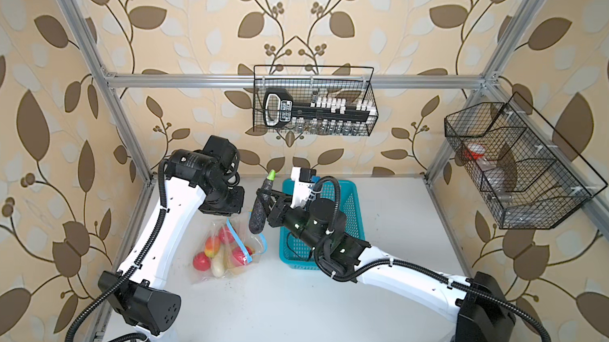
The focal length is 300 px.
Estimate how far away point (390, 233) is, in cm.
105.3
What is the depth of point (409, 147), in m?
1.151
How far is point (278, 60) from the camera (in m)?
0.897
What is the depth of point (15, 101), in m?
0.646
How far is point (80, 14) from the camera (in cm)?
80.9
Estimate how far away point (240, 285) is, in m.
0.931
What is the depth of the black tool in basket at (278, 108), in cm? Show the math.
Opposite edges: (278, 88), (278, 127)
Actual size ≈ 11.6 cm
Size in pixels = 127 − 88 = 39 px
Distance from the camera = focal length × actual size / size in pixels = 300 × 11.6 / 39 = 89.2 cm
